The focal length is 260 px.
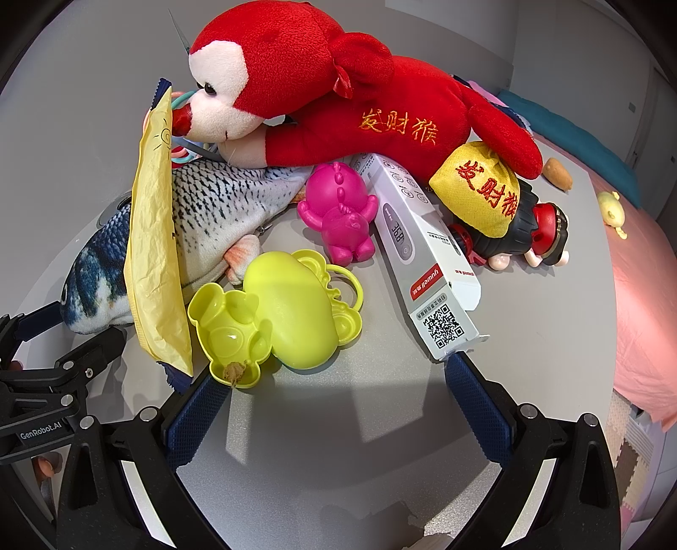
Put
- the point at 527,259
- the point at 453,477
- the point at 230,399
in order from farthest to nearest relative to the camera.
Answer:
the point at 527,259
the point at 230,399
the point at 453,477

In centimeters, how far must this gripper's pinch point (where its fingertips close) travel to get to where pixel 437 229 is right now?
8.5

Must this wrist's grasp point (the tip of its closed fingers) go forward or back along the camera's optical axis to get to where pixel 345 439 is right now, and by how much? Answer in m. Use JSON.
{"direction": "back", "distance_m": 0.027}

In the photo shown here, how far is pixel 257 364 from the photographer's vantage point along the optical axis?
10.3 centimetres

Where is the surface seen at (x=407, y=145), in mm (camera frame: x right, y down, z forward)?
(46, -93, 152)

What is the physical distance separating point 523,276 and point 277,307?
6.51 inches

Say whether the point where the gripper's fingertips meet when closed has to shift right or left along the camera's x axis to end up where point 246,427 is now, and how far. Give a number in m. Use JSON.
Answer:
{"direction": "left", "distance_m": 0.045}

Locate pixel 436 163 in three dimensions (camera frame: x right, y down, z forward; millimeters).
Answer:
(69, -86, 160)

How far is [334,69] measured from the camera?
0.096 m

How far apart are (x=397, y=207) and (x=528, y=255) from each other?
0.339 ft

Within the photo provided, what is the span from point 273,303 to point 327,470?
0.256 feet

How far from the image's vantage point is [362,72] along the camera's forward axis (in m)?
0.098

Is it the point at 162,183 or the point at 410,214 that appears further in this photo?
the point at 410,214

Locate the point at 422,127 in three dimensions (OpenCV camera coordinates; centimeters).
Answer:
(5.4, -10.2, 13.9)

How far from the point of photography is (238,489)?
85 mm

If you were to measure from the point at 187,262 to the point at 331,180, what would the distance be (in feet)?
0.301

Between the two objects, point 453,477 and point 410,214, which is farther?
point 410,214

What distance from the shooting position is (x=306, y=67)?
92 millimetres

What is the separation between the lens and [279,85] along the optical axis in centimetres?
9.8

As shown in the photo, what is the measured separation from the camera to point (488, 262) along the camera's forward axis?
0.160 meters

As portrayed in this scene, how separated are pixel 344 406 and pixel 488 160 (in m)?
0.138

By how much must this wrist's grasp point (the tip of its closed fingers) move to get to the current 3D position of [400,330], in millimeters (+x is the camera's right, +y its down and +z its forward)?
(31, -12, 5)

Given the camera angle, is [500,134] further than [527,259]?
No

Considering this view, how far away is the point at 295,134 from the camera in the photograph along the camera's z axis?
0.147m

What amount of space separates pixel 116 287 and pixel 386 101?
19.5cm

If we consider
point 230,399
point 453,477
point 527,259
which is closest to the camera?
point 453,477

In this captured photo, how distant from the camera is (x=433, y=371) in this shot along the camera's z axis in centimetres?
12.0
